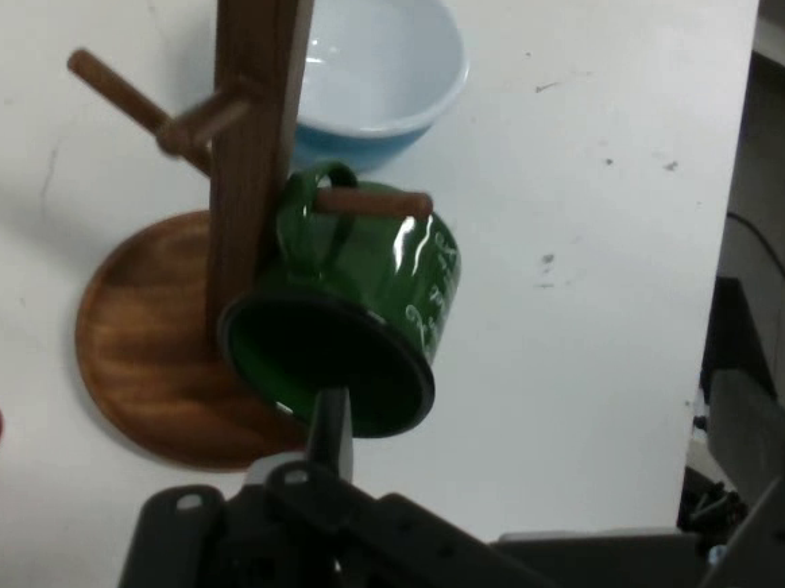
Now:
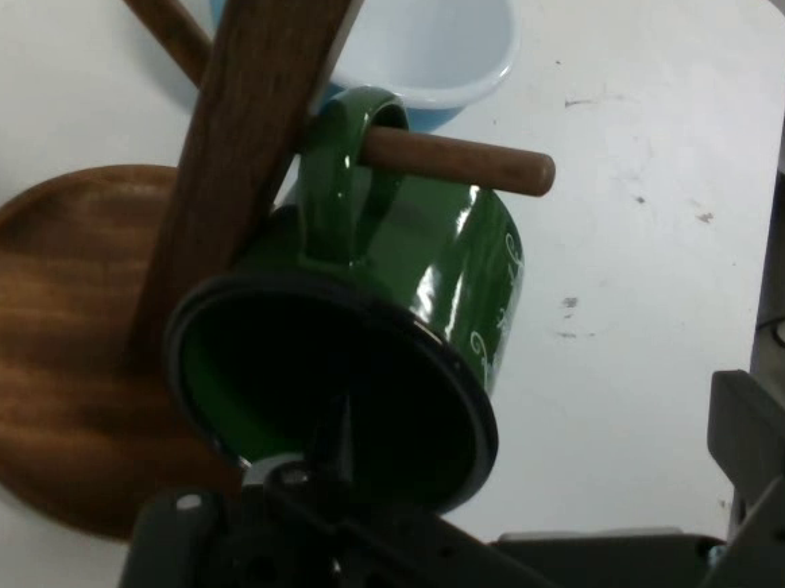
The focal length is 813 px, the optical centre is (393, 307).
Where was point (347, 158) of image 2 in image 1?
[304, 210]
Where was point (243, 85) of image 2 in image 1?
[234, 179]
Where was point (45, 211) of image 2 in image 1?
[136, 256]
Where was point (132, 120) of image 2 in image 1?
[187, 176]
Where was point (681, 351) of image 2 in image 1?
[647, 284]
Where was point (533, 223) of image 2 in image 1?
[512, 198]
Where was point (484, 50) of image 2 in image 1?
[444, 73]
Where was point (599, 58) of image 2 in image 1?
[567, 41]
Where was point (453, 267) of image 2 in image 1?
[390, 266]
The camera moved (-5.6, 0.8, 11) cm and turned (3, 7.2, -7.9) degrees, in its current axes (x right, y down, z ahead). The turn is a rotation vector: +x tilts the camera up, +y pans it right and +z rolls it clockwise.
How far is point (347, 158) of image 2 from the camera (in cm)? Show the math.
Same point in image 1: (304, 210)
Lens distortion: small
Corrected for the turn = (304, 210) rotated by (-3, -7.2, 7.9) degrees = (211, 233)
Shift in x = 211 - 347 = -136 px
Pixels from centre = 211 - 393 = -182 px
Depth = (focal length · move right - pixels from centre · move ahead) / shift = (813 · (-5.6) - (-182) · 11) / (-136) = (-4552.8 - (-2002)) / (-136) = -2550.8 / (-136) = 18.8 cm
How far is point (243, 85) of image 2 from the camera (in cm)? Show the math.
Same point in image 1: (234, 179)
Lens distortion: small
Corrected for the turn = (234, 179) rotated by (-3, -7.2, 7.9) degrees = (144, 191)
Shift in y = 191 - 85 = 106 px
Pixels from centre = 191 - 307 = -116 px
Depth = (focal length · move down - pixels from centre · move ahead) / shift = (813 · 0.8 - (-116) · 11) / 106 = (650.4 - (-1276)) / 106 = 1926.4 / 106 = 18.2 cm
